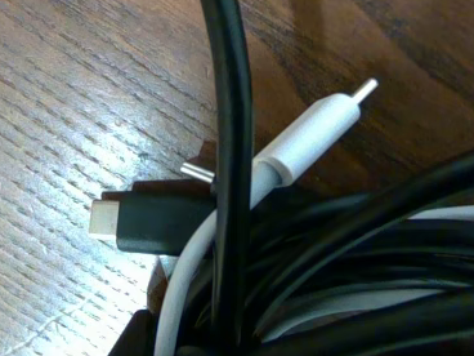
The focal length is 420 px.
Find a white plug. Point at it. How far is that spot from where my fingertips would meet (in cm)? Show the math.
Where the fingertips would meet: at (188, 336), depth ≈ 9.5 cm
White plug: at (299, 146), depth ≈ 7.1 cm
Ahead = object depth − fingertip depth = 7.1 − 9.5 = -2.4 cm
Right of the fingertips ≈ 1.9 cm
Down from the fingertips ≈ -4.1 cm
Distance = √(ahead² + right² + down²) = √((-2.4)² + 1.9² + (-4.1)²) = 5.1 cm
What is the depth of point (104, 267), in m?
0.10
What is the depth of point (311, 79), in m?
0.07
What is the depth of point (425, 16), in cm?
6.9
